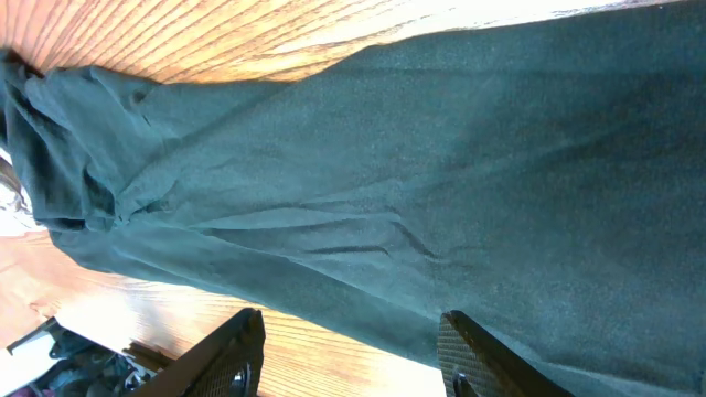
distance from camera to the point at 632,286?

roughly 6.2 in

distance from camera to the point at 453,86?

roughly 6.6 in

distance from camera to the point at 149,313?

roughly 20.2 in

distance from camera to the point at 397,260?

roughly 8.3 in

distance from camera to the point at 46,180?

roughly 15.8 in

